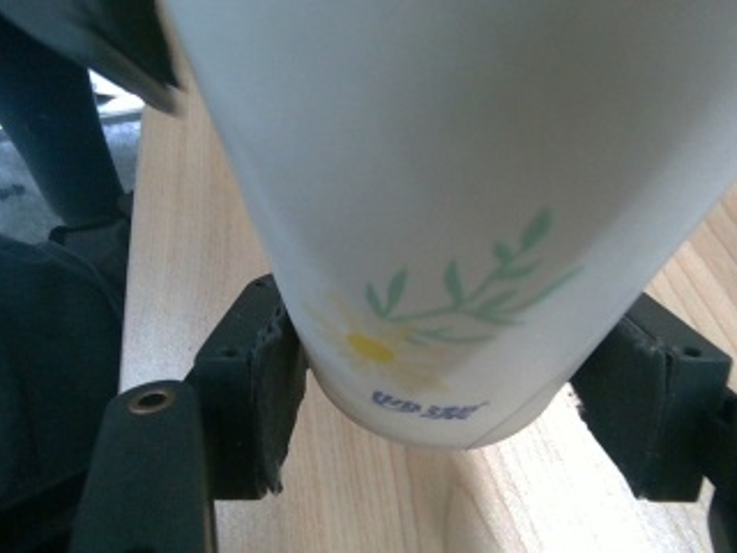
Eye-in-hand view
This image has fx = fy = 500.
- nearer of pixel (450, 381) and pixel (728, 127): pixel (728, 127)
